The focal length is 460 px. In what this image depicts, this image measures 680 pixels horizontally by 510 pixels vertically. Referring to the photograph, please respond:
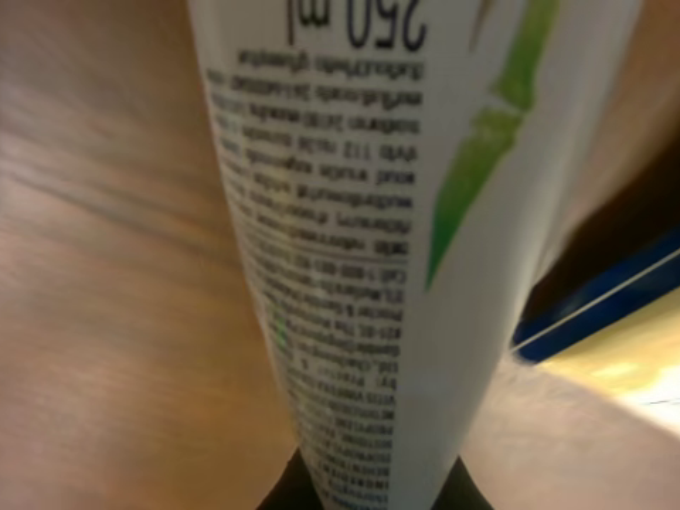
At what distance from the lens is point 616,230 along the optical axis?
13.7 centimetres

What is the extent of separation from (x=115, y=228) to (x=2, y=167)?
3.9cm

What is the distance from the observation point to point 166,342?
7.49 inches

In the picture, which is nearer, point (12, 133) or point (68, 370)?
point (12, 133)

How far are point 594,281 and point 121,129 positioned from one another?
0.158 metres

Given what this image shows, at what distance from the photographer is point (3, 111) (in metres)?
0.148

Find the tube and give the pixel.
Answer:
[378,213]

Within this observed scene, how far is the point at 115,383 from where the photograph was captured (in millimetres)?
207

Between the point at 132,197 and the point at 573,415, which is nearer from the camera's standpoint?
the point at 132,197

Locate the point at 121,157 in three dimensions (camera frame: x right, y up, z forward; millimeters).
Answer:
(-69, 31, 150)

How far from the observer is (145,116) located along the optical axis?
0.142 metres

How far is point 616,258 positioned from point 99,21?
0.169 metres

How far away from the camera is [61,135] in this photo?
149 millimetres

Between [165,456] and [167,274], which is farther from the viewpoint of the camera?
[165,456]

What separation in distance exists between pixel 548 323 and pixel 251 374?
11.8cm

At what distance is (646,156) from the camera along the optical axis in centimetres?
12.6

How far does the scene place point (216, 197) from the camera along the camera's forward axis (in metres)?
0.153

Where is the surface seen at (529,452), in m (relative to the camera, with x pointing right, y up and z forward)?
(0.083, -0.087, 0.195)
